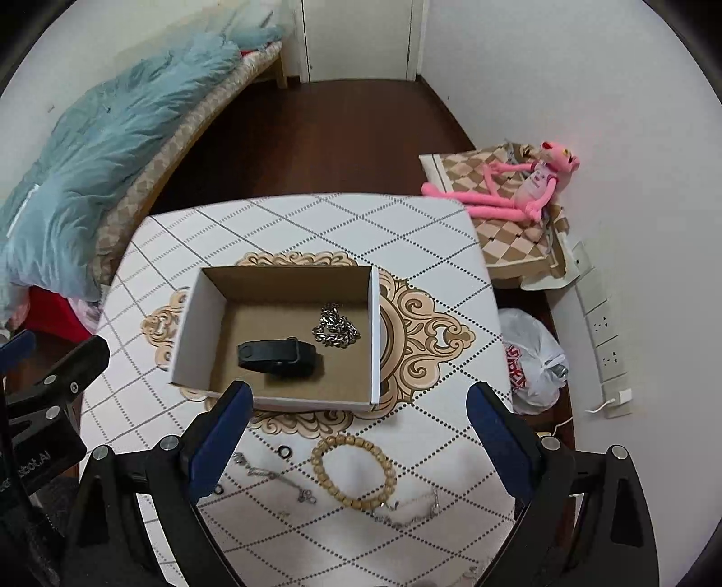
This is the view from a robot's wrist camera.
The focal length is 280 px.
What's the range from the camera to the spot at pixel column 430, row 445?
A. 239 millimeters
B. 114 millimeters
A.
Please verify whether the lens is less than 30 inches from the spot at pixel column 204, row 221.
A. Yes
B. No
A.
